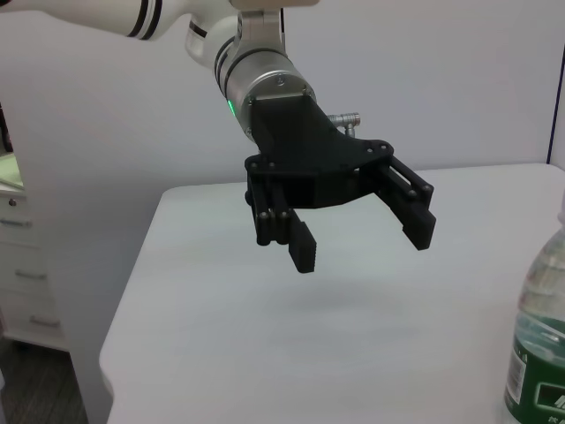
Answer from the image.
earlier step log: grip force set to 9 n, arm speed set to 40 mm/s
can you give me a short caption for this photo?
robot arm with black gripper over a white table
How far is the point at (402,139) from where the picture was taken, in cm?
About 82.3 cm.
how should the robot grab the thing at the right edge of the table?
grip the bottle gently around its side so the thin plastic doesn't get crushed, and keep it upright.
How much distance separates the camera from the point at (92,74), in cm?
About 76.5 cm.
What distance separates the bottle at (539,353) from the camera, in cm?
About 30.7 cm.
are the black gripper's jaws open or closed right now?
they're open, with a clear gap between them.
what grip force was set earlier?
9 n
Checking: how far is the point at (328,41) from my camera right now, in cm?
About 76.0 cm.
